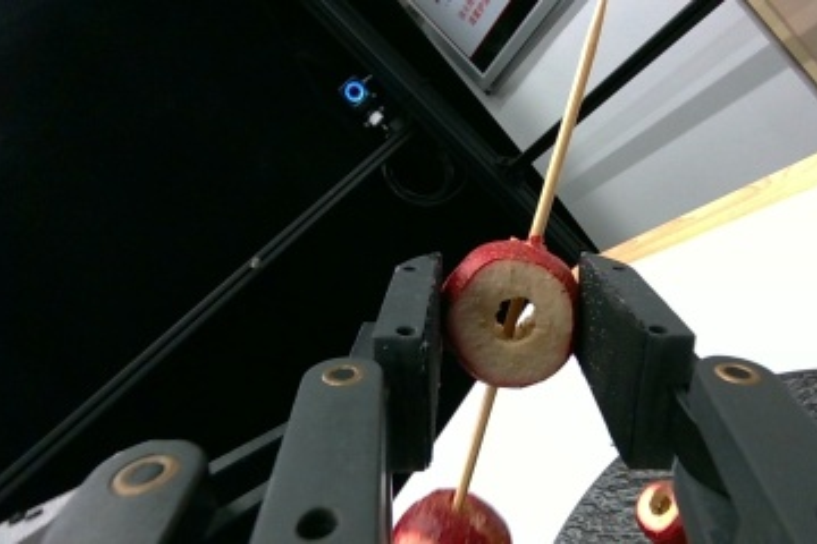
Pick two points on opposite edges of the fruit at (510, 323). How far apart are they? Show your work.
True size: about 3.1 cm
Endpoints: (510, 241), (510, 386)
Apparent size = 386 - 241 = 145 px
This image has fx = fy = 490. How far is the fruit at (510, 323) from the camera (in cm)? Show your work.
Distance = focal length * true size / apparent size = 490 * 3.1 / 145 = 10.5 cm
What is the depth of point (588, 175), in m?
1.734
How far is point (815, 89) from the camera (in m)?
1.243
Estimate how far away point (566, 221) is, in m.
1.818
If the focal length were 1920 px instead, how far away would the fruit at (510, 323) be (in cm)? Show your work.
Distance = focal length * true size / apparent size = 1920 * 3.1 / 145 = 41.0 cm
